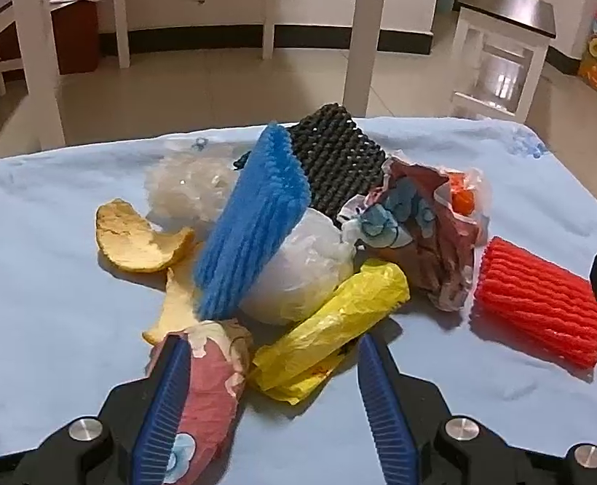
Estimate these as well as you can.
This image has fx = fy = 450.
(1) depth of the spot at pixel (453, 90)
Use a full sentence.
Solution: From the viewpoint of this photo, the spot at pixel (453, 90) is 1.35 meters away.
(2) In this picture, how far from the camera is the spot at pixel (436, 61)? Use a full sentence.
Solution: The estimated depth of the spot at pixel (436, 61) from the camera is 2.01 meters.
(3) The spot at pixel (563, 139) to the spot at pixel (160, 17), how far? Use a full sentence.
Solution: The real-world distance between the spot at pixel (563, 139) and the spot at pixel (160, 17) is approximately 1.77 meters.
